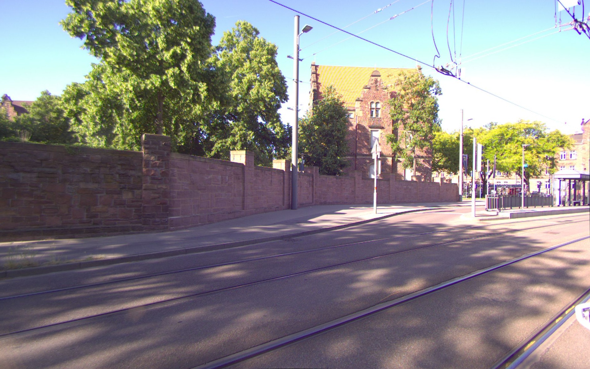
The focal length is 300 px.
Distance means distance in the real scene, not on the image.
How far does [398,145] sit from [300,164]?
24692 millimetres

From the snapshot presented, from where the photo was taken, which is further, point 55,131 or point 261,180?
point 55,131

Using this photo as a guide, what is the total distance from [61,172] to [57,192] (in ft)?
1.62

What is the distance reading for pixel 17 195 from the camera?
7311 millimetres

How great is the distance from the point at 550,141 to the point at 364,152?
30401 mm

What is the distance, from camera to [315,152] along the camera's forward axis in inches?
1056

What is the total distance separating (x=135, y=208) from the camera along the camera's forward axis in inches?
342

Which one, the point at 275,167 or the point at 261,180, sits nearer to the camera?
the point at 261,180

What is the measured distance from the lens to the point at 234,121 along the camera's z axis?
32.0 m

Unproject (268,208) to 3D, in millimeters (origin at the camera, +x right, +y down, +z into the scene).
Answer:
(-1451, 1053, 15166)

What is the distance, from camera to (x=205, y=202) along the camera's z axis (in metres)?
10.7

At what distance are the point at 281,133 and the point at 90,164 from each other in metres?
27.4

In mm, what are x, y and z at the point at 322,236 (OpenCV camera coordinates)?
(768, 1444, 9178)

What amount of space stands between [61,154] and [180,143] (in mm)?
30382

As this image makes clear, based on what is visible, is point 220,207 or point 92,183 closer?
point 92,183

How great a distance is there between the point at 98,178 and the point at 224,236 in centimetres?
373

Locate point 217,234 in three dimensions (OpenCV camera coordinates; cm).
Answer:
(-222, 127, 841)

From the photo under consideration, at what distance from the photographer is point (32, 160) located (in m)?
7.46

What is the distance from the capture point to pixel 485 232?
34.3 feet

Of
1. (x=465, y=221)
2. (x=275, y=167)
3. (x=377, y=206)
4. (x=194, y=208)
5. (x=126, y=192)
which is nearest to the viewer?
(x=126, y=192)

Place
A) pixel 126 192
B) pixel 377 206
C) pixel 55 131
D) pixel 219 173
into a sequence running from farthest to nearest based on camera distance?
pixel 55 131
pixel 377 206
pixel 219 173
pixel 126 192

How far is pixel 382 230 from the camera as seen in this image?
10.5m

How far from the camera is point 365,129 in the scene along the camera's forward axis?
43450mm
